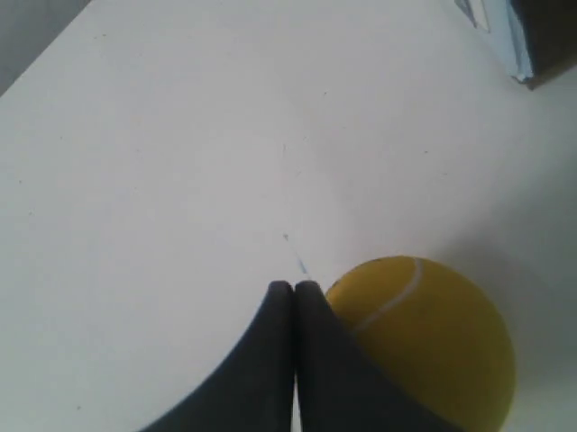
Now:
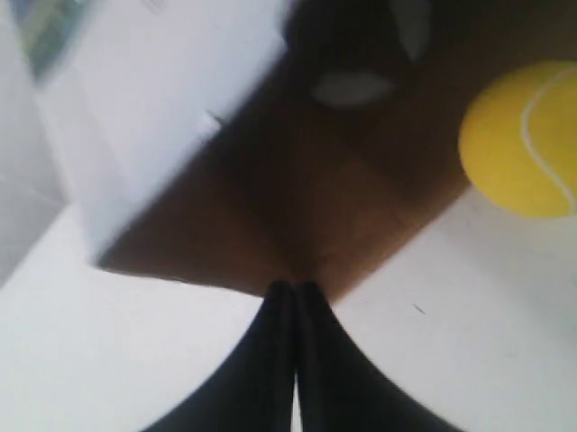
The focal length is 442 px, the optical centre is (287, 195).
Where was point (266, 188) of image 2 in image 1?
out of view
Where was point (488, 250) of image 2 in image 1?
out of view
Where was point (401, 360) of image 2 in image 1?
out of view
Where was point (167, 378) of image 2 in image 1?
[239, 195]
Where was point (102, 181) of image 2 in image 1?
out of view
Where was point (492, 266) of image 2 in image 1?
out of view
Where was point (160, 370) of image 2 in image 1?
[230, 185]
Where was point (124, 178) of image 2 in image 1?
out of view
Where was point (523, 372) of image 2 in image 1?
out of view
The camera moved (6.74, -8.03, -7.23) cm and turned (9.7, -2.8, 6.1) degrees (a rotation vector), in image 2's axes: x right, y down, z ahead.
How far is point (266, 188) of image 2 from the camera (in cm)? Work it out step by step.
Same point in image 1: out of view, so can't triangulate
Depth by eye ≈ 28.4 cm
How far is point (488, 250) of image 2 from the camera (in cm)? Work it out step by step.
Same point in image 1: out of view, so can't triangulate
Depth by eye ≈ 20.9 cm
